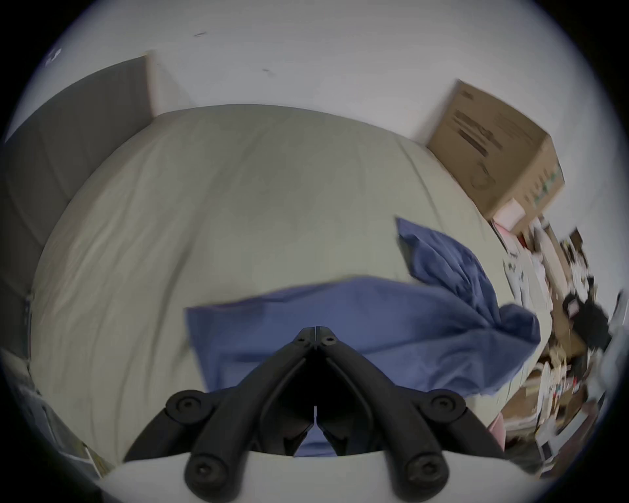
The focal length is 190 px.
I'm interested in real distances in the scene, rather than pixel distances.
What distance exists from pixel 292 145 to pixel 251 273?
365 millimetres

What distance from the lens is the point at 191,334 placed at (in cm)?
16.1

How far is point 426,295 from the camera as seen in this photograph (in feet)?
0.82

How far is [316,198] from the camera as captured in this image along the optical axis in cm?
32.6

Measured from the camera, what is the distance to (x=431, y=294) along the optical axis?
0.25 m

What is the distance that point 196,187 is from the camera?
0.924 ft

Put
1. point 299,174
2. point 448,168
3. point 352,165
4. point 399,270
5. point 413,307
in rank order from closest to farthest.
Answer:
point 413,307
point 399,270
point 299,174
point 352,165
point 448,168

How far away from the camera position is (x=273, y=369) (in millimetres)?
66

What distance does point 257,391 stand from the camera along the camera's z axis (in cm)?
5.2

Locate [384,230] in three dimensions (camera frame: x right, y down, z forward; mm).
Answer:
(126, -41, 322)

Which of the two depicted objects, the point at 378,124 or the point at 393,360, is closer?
the point at 393,360

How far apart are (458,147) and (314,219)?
927mm

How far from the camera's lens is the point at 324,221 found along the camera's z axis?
0.30 m

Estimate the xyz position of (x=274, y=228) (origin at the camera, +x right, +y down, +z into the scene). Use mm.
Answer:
(-60, -36, 269)

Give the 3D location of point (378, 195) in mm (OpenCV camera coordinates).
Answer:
(140, -123, 381)

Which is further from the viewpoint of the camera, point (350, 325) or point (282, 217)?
point (282, 217)

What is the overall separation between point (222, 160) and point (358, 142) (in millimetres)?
435

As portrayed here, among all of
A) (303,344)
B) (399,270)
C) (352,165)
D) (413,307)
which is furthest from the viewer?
(352,165)

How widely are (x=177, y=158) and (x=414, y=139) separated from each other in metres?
1.14

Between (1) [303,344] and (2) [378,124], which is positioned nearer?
(1) [303,344]

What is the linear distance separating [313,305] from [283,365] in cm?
14.5

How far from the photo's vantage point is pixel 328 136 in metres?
0.52

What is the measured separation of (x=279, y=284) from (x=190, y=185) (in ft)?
0.84
